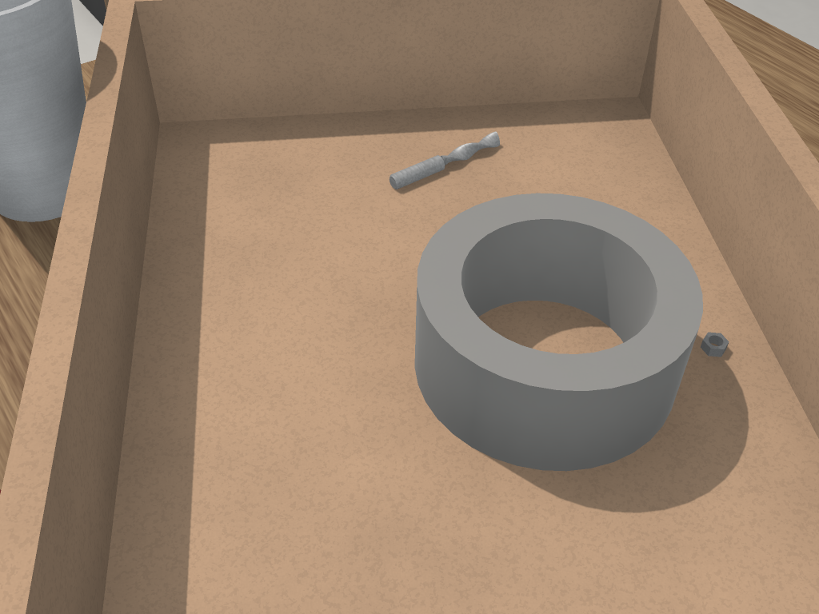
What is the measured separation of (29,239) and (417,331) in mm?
208

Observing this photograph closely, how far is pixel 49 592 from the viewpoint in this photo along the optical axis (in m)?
0.262

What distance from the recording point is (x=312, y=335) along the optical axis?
40.9cm

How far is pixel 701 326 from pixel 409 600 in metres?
0.185

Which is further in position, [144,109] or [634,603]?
[144,109]

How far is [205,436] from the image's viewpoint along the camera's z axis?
0.370 metres

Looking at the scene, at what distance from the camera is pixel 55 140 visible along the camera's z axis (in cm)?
43.7

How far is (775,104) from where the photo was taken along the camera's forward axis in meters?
0.413

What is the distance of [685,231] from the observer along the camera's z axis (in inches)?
18.20

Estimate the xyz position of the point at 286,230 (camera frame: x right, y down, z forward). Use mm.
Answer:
(-60, -37, 458)

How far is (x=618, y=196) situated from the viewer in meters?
0.481

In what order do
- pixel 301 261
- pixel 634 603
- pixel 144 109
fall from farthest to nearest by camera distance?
pixel 144 109, pixel 301 261, pixel 634 603

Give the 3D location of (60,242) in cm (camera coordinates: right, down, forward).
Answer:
(-12.7, -2.3, 34.2)

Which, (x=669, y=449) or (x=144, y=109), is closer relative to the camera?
(x=669, y=449)

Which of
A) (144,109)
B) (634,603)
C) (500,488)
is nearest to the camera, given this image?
(634,603)

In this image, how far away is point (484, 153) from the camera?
0.506 m

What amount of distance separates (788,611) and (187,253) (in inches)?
11.65

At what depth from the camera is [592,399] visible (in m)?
0.331

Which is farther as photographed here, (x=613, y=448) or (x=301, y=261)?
(x=301, y=261)

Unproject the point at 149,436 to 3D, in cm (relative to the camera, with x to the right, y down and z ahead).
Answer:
(-10.2, 5.1, 37.0)

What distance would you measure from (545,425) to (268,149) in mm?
243

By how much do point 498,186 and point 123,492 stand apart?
242mm

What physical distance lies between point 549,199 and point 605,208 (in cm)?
2.4
